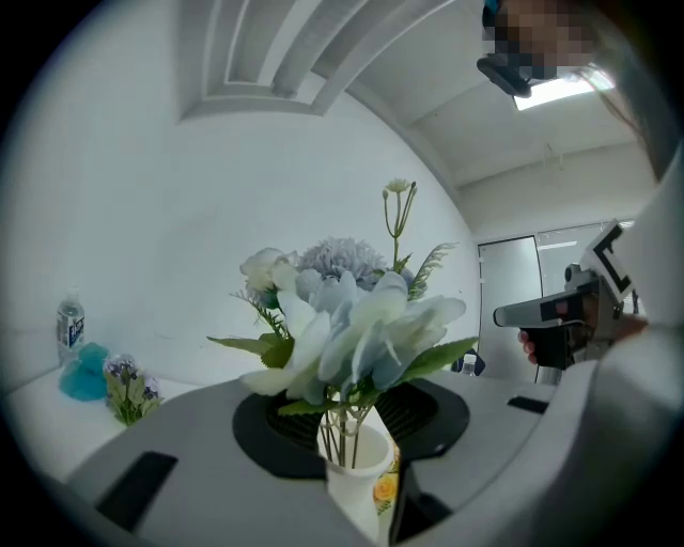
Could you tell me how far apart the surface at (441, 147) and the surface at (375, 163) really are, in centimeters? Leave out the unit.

204.0

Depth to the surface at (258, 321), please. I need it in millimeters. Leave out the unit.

446

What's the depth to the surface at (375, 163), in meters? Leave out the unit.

0.853

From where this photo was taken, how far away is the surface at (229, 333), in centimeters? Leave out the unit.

39.4

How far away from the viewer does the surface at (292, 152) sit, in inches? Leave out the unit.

21.8

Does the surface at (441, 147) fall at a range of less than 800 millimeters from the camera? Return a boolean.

false

